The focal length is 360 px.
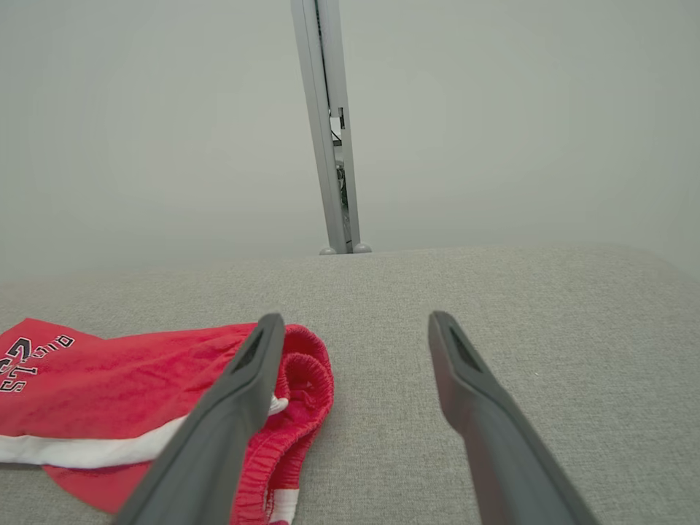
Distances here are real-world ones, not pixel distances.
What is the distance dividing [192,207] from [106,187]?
177 millimetres

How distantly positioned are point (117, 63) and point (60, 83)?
0.119 m

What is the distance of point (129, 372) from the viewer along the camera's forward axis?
0.713 feet

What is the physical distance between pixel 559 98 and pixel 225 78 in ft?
1.845

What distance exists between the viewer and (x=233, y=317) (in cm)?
34.3

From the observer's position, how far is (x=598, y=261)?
15.60 inches

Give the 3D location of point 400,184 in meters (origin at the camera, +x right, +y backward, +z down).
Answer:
(0.096, -0.706, -0.148)

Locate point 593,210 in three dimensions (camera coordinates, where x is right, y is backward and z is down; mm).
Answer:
(468, -696, -100)

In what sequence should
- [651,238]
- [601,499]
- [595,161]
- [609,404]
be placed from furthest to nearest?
[651,238] > [595,161] > [609,404] > [601,499]

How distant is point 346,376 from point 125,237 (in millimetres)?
725

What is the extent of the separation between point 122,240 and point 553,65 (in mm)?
888

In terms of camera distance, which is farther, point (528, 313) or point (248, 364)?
point (528, 313)

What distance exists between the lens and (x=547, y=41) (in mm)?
579

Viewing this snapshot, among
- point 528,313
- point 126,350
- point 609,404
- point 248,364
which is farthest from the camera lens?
point 528,313

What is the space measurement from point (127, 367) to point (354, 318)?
18.0 cm

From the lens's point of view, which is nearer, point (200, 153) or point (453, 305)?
point (453, 305)

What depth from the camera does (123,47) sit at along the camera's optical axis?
0.616 metres

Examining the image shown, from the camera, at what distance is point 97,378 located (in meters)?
0.221

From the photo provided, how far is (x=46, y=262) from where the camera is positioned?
828 millimetres

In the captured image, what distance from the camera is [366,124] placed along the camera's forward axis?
66.0 cm

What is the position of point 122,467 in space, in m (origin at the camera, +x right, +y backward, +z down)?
(-0.129, -0.192, 0.115)

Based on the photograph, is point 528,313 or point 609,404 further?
point 528,313

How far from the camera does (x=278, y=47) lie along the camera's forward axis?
608mm
